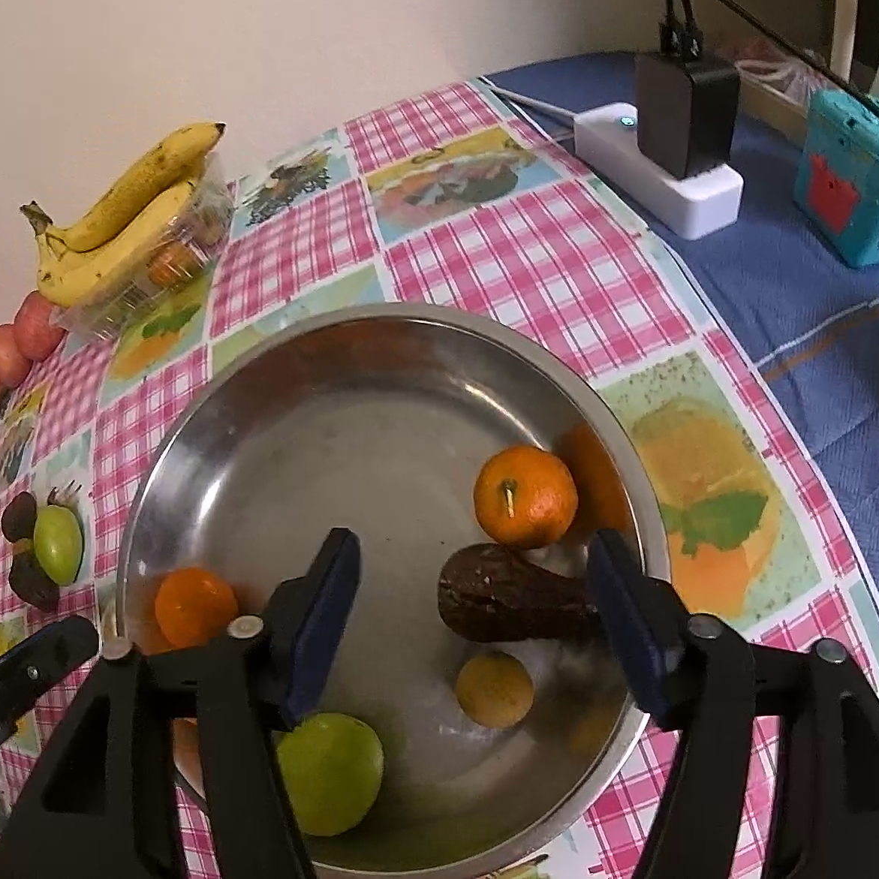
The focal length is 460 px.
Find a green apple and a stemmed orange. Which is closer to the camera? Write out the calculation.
Green apple: pixel (331, 775), depth ≈ 11.3 cm
Stemmed orange: pixel (525, 495), depth ≈ 14.7 cm
Depths: 11.3 < 14.7
Closer: green apple
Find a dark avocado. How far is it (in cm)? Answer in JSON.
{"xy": [511, 598], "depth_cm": 13.4}
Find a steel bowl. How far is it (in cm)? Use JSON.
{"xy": [352, 330], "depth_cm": 19.8}
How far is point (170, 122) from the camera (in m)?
0.308
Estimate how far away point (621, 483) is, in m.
0.138
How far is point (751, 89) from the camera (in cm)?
28.4
